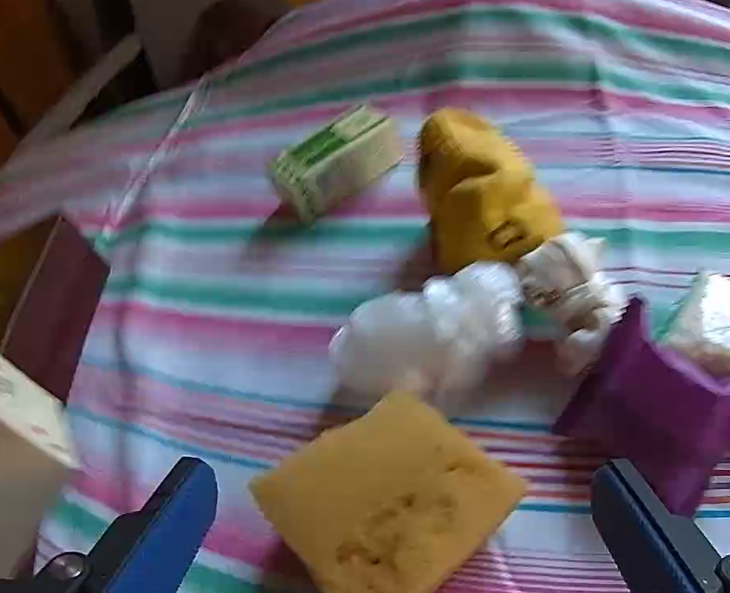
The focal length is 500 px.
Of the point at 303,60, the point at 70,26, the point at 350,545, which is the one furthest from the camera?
the point at 70,26

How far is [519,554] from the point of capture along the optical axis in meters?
0.144

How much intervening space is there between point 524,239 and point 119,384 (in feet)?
0.686

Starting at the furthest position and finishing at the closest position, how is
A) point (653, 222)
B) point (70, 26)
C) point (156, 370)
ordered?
point (70, 26) → point (156, 370) → point (653, 222)

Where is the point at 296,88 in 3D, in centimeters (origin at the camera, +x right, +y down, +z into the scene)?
(-5.5, -16.3, 36.5)

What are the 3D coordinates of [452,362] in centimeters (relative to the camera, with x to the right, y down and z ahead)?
(3.0, 2.3, 16.9)

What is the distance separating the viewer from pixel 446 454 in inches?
5.81

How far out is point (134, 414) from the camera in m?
0.222

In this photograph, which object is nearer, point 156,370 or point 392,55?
point 156,370

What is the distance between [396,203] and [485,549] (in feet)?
0.590

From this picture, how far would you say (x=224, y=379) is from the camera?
0.224 m

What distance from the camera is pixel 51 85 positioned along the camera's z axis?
1.154m

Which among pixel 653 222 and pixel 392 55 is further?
pixel 392 55

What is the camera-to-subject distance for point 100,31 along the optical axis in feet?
3.240

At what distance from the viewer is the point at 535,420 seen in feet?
0.567

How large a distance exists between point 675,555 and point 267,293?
0.708ft

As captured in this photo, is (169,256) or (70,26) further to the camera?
(70,26)

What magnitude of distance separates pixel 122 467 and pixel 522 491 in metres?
0.177

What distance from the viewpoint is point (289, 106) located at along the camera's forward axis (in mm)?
361

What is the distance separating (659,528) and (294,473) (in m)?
0.107

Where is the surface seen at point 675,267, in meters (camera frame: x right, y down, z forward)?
(0.139, -0.015, 0.194)

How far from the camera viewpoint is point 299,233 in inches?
10.70

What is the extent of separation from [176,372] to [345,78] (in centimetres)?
24.1
